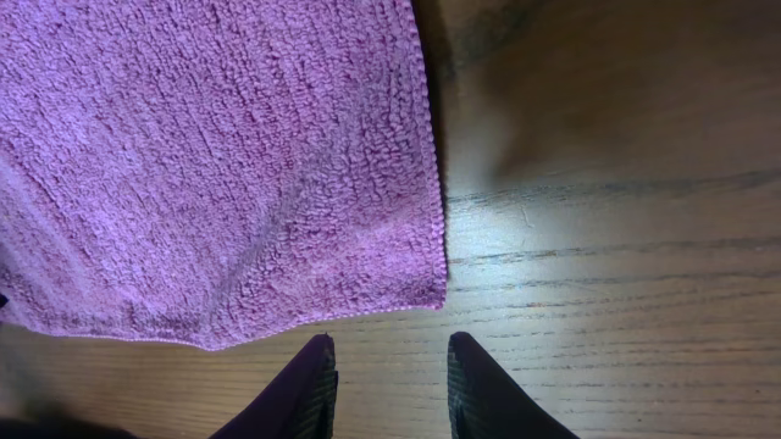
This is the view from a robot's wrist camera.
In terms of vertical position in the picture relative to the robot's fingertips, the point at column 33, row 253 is further up.
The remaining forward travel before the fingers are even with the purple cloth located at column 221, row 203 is 6.3 centimeters.
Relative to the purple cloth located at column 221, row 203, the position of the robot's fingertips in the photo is lower.
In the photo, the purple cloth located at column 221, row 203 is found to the left of the gripper.
